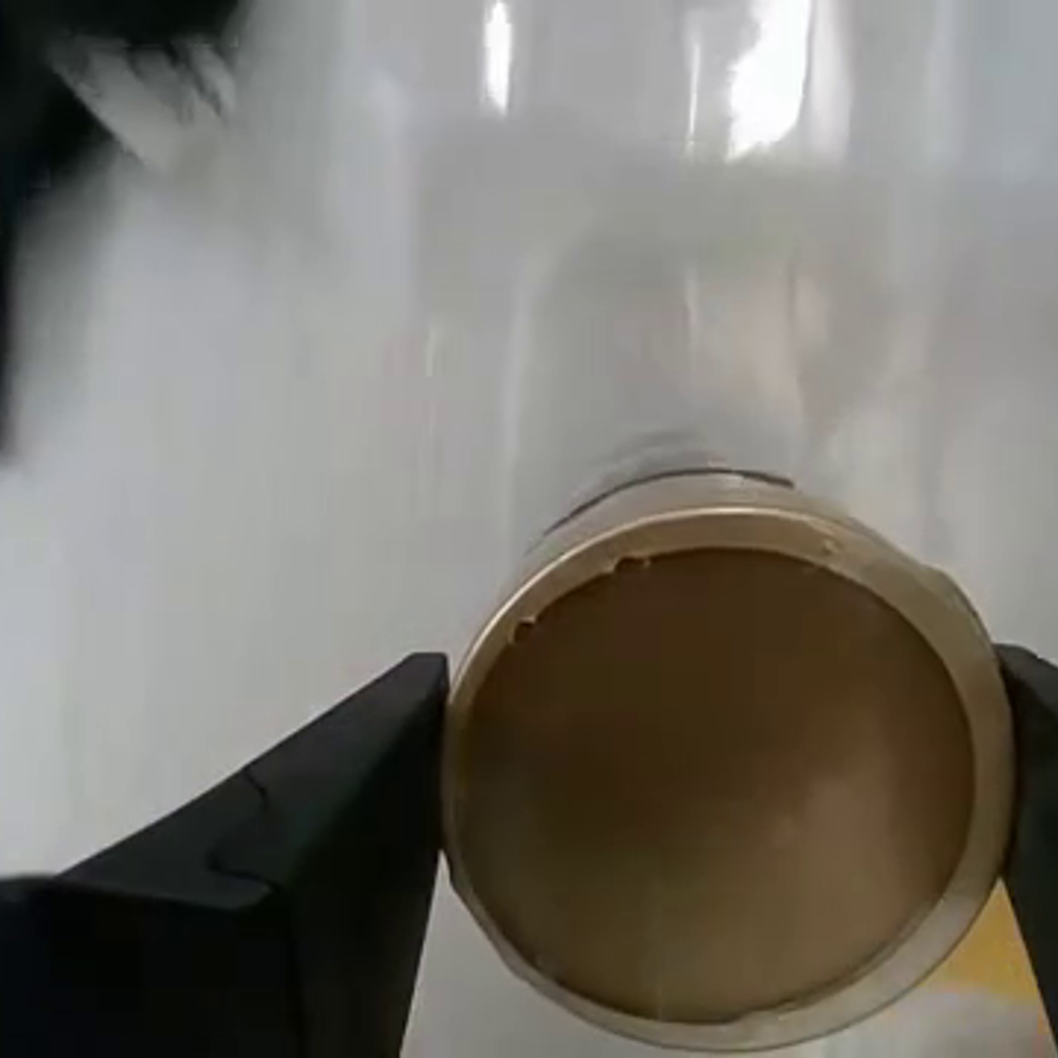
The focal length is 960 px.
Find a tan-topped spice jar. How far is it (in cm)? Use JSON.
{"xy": [718, 780], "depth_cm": 9.4}
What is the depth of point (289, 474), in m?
0.294
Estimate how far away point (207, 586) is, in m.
0.299
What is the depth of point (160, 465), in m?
0.295
